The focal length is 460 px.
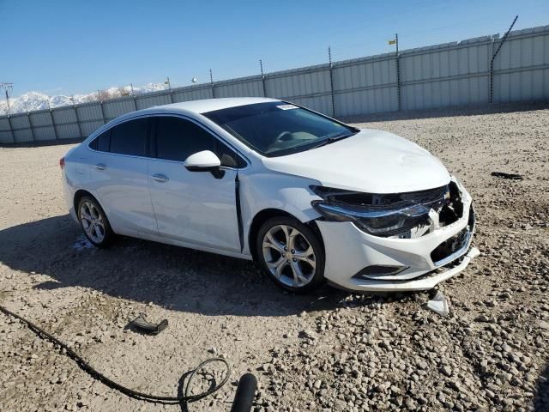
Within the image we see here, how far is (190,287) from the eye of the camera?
14.6 feet

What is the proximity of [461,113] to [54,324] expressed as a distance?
16.8m

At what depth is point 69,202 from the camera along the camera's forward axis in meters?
6.00

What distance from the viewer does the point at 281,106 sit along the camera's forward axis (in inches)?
202

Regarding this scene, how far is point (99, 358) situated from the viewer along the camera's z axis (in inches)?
138

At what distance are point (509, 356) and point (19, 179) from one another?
14343mm

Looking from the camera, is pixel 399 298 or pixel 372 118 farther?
pixel 372 118

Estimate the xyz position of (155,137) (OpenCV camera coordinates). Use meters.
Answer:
(-1.24, -0.71, 4.83)

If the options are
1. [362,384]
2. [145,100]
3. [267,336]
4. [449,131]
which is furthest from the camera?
[145,100]

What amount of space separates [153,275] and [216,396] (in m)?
2.19

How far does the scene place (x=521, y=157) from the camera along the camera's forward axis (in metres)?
8.06

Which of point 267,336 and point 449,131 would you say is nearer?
point 267,336

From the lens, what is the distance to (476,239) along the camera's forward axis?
4562 mm

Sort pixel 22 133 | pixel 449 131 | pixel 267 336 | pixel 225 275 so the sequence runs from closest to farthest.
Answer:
pixel 267 336 → pixel 225 275 → pixel 449 131 → pixel 22 133

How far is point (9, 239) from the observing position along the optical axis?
6.97m

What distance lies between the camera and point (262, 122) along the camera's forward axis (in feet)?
14.9

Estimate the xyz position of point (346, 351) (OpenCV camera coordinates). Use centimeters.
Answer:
(49, 98, 310)

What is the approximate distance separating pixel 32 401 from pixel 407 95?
20.0 m

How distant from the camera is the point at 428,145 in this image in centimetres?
1089

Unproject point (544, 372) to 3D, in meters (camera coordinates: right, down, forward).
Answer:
(1.53, 0.95, 2.62)

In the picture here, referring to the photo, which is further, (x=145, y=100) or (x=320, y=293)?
(x=145, y=100)

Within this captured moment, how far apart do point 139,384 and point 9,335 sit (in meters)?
1.68

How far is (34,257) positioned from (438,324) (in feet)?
16.5
